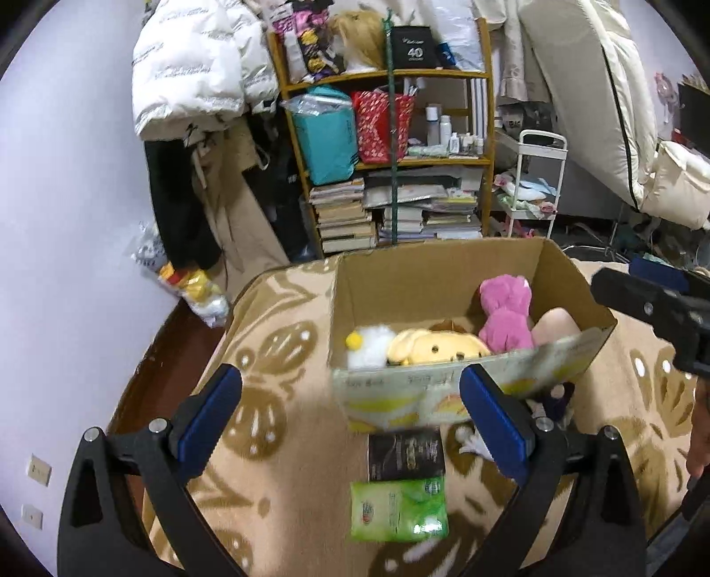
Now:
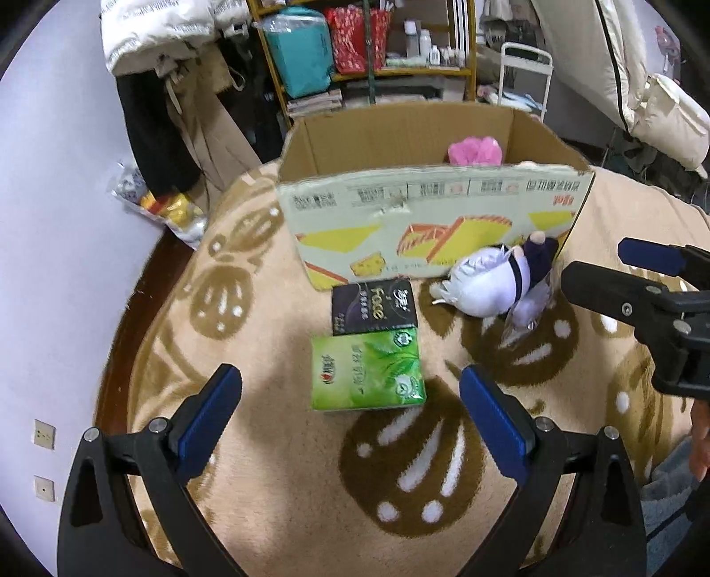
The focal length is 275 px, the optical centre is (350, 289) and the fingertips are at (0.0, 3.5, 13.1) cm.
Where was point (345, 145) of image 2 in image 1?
[381, 282]
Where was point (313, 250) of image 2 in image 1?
[356, 411]
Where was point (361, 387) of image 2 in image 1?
[396, 527]
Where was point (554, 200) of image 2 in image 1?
[576, 355]
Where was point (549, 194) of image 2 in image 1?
[572, 353]
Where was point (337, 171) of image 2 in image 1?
[372, 316]
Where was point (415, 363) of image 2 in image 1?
[441, 507]
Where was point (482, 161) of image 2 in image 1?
[512, 306]
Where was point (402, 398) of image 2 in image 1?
[429, 533]
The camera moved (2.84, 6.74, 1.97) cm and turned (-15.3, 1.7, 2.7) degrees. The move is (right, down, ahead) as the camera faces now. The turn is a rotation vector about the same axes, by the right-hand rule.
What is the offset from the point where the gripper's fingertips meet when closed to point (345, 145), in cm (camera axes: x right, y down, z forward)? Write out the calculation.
In image 1: (381, 282)
Lens distortion: too large to triangulate
Depth ≈ 26.5 cm
Right of the camera ≈ -0.5 cm
Down from the camera ≈ -15.4 cm
From the fingertips = (right, down, depth) − fingertips = (-0.5, -15.4, 26.5) − (0.0, 3.5, 13.1) = (-0.5, -18.9, 13.4) cm
Would the fingertips close on that exact spot? no
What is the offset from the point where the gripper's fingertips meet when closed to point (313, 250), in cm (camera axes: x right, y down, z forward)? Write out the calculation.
In image 1: (356, 411)
Lens distortion: too large to triangulate
Depth ≈ 19.9 cm
Right of the camera = (x − centre x) × depth / focal length = (313 − 350) × 19.9 / 275 = -2.7 cm
Down from the camera = (y − centre y) × depth / focal length = (250 − 289) × 19.9 / 275 = -2.8 cm
From the fingertips = (right, down, depth) − fingertips = (-2.7, -2.8, 19.9) − (0.0, 3.5, 13.1) = (-2.7, -6.3, 6.8) cm
Would the fingertips close on that exact spot? no
